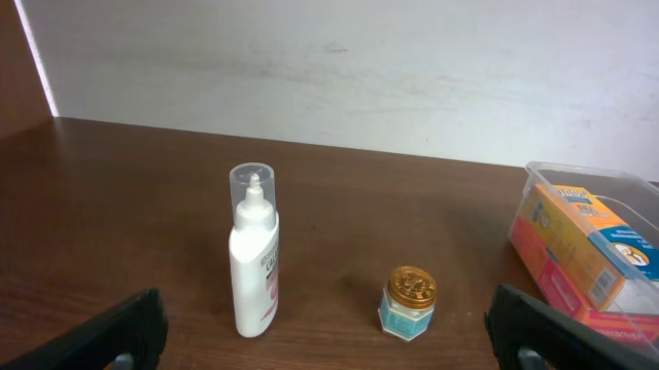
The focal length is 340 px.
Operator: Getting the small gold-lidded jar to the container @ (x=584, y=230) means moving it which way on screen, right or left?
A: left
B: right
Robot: B: right
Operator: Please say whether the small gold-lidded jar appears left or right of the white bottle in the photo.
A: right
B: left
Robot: A: right
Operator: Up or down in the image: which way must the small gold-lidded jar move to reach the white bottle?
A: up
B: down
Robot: A: up
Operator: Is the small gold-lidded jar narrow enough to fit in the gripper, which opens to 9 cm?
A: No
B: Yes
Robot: B: Yes
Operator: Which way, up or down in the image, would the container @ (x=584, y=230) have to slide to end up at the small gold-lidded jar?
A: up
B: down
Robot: B: down
